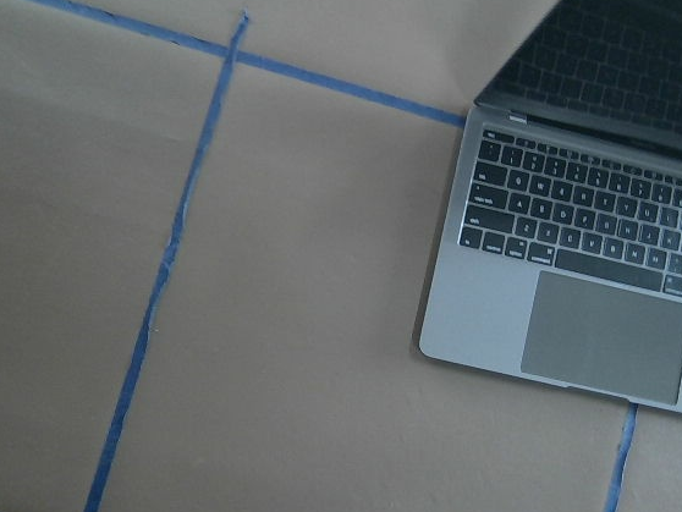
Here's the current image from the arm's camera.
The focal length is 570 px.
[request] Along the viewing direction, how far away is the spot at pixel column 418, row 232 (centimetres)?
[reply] Roughly 46.7 centimetres.
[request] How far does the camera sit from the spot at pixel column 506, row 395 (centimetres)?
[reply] The depth is 45.9 centimetres.
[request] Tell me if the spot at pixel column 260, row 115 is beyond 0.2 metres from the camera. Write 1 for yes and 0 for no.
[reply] 1
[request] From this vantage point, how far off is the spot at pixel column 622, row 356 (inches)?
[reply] Approximately 18.4 inches.
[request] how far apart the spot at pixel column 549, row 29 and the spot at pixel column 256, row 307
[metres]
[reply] Close to 0.283 metres.
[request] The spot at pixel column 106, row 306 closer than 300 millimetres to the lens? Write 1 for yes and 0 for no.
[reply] 0
